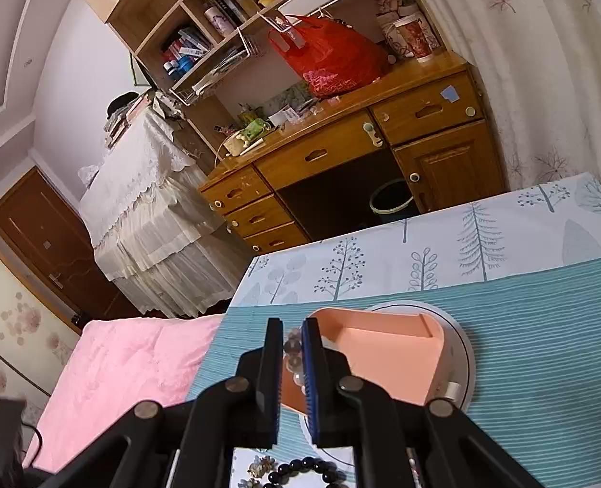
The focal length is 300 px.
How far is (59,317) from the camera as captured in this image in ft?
6.375

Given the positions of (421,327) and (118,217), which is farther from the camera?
(118,217)

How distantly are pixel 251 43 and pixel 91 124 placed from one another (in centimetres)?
168.7

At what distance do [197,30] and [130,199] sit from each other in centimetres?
100.6

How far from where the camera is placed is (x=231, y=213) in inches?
52.09

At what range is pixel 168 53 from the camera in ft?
3.755

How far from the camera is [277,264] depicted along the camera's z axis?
0.567 metres

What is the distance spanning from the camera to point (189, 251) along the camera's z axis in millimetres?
1448

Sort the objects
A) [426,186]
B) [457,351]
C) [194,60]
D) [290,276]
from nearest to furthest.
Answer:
[457,351]
[290,276]
[426,186]
[194,60]

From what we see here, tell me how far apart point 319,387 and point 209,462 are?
0.125ft

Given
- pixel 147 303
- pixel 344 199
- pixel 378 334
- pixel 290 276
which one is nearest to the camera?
pixel 378 334

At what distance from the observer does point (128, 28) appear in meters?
0.983

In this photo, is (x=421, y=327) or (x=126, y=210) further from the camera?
(x=126, y=210)

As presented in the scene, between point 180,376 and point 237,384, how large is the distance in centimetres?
75.4

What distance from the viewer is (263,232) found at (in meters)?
1.352

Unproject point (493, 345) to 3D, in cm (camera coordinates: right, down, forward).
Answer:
(19.1, 9.8, 23.1)

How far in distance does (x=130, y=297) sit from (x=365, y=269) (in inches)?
96.14

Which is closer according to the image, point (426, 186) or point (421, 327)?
point (421, 327)

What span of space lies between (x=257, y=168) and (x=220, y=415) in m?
1.112

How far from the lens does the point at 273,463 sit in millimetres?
266

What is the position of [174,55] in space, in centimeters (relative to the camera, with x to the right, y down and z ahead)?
(-61.2, -93.8, 113.5)

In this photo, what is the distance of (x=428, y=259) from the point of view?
360mm

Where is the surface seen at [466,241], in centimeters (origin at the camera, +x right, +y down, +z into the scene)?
(21.7, -0.4, 34.2)
